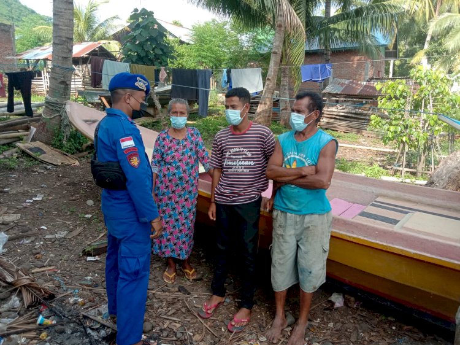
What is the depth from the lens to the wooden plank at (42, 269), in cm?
317.0
